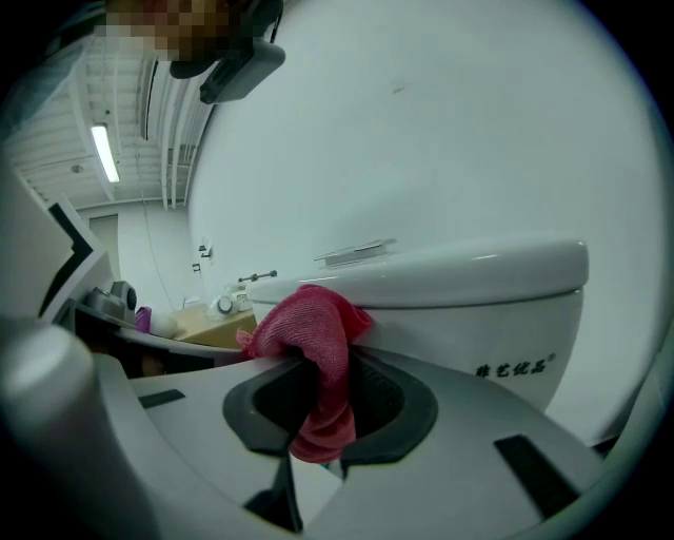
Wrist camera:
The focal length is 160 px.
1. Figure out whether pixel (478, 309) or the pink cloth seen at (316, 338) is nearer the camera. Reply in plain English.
Pixel (478, 309) sits closer.
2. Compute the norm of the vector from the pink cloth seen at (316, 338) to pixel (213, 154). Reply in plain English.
Roughly 177 centimetres.
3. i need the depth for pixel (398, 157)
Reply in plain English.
It's 25 centimetres away.
